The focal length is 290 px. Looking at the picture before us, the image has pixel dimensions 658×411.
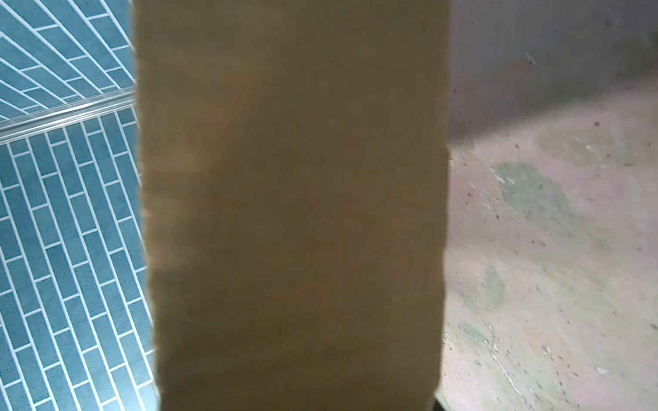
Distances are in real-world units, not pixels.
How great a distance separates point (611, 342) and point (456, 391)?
0.220 metres

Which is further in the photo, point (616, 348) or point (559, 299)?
point (559, 299)

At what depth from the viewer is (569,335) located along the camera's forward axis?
0.181m

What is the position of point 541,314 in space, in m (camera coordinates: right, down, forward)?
(0.135, 0.065, 0.194)

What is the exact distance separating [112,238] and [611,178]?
89.2 cm

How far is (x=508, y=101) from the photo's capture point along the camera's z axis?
16.7cm

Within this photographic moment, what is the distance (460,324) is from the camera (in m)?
0.284

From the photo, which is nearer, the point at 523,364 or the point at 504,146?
the point at 504,146

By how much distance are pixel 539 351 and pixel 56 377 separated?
3.130 feet

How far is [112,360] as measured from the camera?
69.0 cm

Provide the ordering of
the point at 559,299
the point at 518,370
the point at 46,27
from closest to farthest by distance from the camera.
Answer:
the point at 559,299
the point at 518,370
the point at 46,27

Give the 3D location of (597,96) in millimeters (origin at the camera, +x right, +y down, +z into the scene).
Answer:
(112, -43, 130)

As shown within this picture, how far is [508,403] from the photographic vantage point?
0.842ft

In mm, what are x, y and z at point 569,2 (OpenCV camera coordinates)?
(99, -79, 128)

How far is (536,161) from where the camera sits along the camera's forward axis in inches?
6.43

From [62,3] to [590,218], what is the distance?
699 mm

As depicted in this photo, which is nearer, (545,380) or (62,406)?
(545,380)

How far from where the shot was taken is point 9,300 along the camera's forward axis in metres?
0.646

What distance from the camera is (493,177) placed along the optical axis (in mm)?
192

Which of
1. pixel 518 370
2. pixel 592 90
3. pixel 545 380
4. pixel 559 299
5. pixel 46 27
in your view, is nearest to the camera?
pixel 592 90

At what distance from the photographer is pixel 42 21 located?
459 millimetres

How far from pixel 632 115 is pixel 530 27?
0.056m

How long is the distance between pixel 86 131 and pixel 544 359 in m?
0.961
